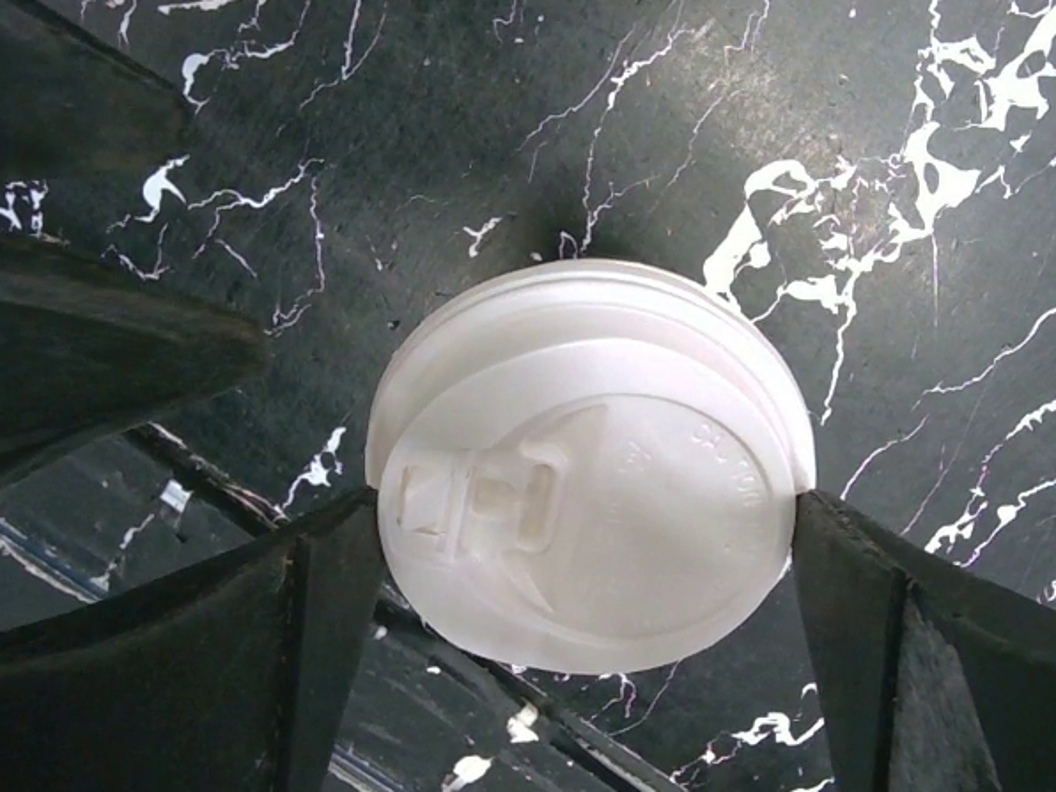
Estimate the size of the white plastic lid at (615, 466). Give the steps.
True size ≈ 8.3 cm
Edge pixels: (367, 466), (814, 466)
Apparent size = 814 - 367 = 447 px
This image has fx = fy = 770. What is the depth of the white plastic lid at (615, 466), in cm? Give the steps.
Depth = focal length · true size / apparent size = 770 · 8.3 / 447 = 14.3 cm
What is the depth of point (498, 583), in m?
0.148
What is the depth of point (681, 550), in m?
0.147
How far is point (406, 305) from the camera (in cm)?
26.3
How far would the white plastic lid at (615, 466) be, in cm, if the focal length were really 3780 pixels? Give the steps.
Depth = focal length · true size / apparent size = 3780 · 8.3 / 447 = 70.2 cm
